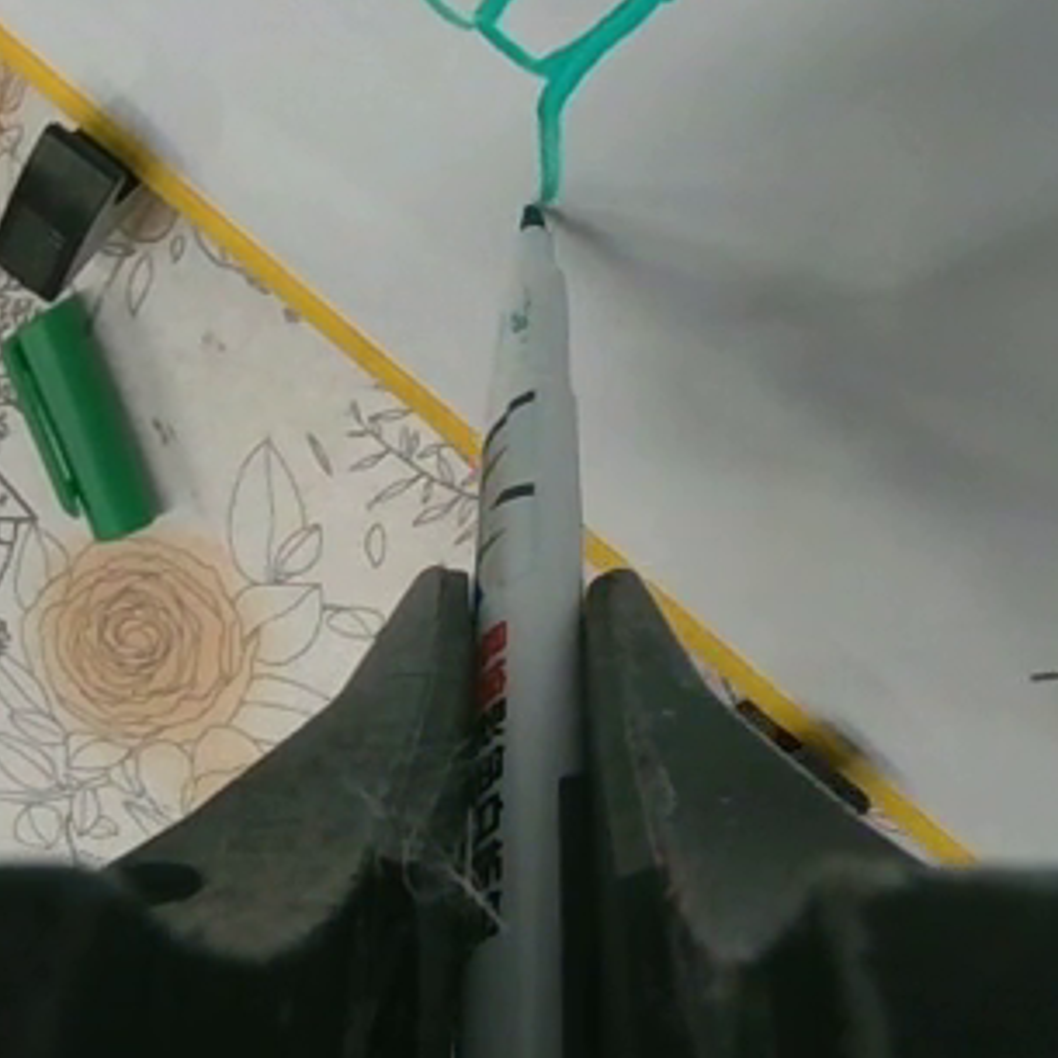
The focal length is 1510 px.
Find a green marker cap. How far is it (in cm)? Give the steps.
Location: (67, 400)
Opposite edges: (35, 316), (121, 535)
Size in the image = √((121 − 35)² + (535 − 316)²) = 235 px
True size ≈ 4.0 cm
Depth = focal length × true size / size in the image = 1510 × 4.0 / 235 = 25.7 cm
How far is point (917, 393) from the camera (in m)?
0.169
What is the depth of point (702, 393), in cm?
19.1
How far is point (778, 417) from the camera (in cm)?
18.6
